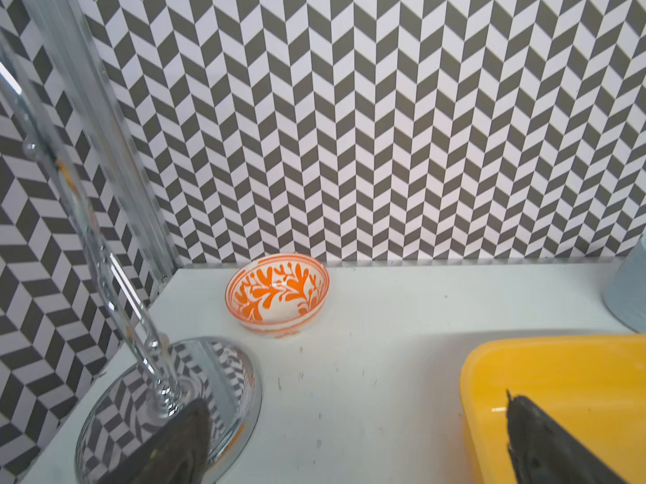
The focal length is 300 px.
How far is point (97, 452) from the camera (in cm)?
23.7
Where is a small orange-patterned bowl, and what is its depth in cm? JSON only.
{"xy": [278, 289], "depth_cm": 38.7}
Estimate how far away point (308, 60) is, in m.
0.35
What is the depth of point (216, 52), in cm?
34.7
